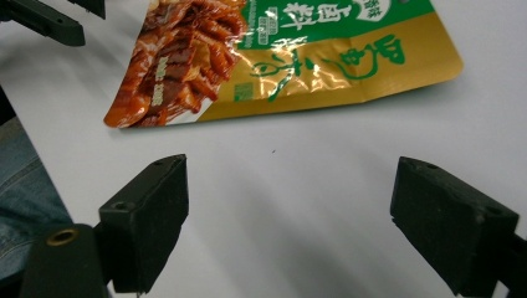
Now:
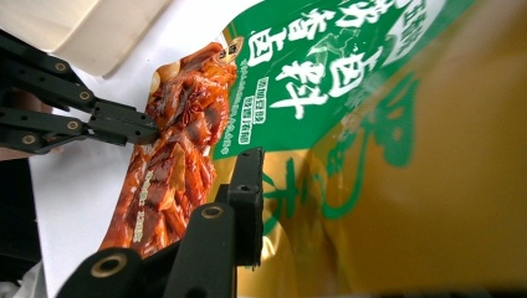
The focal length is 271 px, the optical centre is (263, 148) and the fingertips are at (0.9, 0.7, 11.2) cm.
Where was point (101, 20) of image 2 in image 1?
out of view
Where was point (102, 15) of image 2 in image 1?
out of view
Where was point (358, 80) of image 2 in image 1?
[336, 18]
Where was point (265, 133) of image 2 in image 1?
[279, 39]
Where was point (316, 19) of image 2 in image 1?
out of view
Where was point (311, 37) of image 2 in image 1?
out of view
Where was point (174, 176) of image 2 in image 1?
[197, 59]
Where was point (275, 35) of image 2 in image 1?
out of view
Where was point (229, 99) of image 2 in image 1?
[242, 16]
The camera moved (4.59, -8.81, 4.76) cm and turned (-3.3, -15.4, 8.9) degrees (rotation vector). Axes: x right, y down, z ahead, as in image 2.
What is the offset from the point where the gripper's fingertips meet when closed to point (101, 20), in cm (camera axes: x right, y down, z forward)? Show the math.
Match in image 1: out of view, so can't triangulate
Depth ≈ 25.2 cm
Right of the camera ≈ -15.2 cm
Down from the camera ≈ -12.1 cm
From the fingertips = (right, down, depth) - fingertips = (-15.2, -12.1, 25.2) - (0.9, 0.7, 11.2) = (-16.1, -12.8, 14.0) cm
Would the fingertips close on that exact spot? no
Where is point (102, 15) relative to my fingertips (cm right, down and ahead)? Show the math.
Match in image 1: out of view, so can't triangulate
Depth ≈ 25.1 cm
Right of the camera ≈ -15.0 cm
Down from the camera ≈ -12.5 cm
From the fingertips = (right, down, depth) - fingertips = (-15.0, -12.5, 25.1) - (0.9, 0.7, 11.2) = (-15.9, -13.2, 13.9) cm
Would the fingertips close on that exact spot? no
